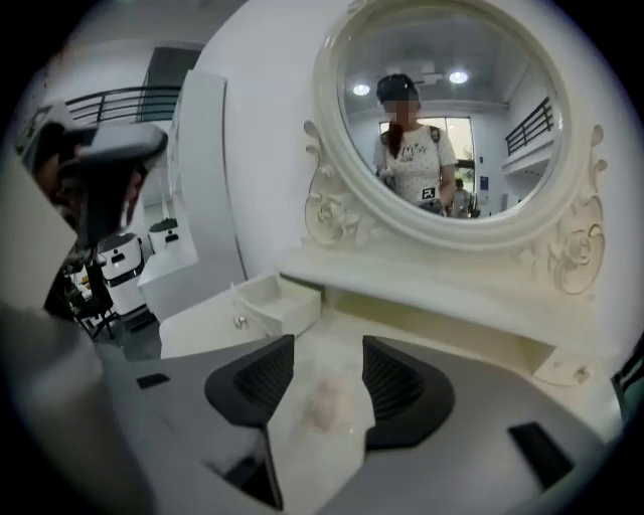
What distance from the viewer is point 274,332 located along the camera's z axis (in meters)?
0.206

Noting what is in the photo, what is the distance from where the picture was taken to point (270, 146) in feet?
1.449

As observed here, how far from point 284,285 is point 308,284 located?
0.058 m

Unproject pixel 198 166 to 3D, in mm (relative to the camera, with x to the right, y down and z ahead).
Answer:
(-653, -490, 583)

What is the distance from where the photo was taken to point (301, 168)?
397 mm

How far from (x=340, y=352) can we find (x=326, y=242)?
24.5 cm

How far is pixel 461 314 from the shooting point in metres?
0.153

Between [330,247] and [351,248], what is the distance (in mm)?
55

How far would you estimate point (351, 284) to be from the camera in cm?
24.5

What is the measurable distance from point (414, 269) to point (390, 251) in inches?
2.19

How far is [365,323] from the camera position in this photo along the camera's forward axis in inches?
10.41

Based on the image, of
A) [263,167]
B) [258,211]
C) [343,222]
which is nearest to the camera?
[343,222]

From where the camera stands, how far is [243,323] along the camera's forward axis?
227mm

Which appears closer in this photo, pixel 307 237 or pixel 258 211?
pixel 307 237

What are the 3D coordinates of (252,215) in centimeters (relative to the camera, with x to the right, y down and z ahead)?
(-33.8, -21.0, 66.1)

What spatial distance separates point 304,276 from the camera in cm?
27.6

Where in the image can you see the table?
(200, 325)

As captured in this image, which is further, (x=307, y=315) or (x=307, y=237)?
(x=307, y=237)
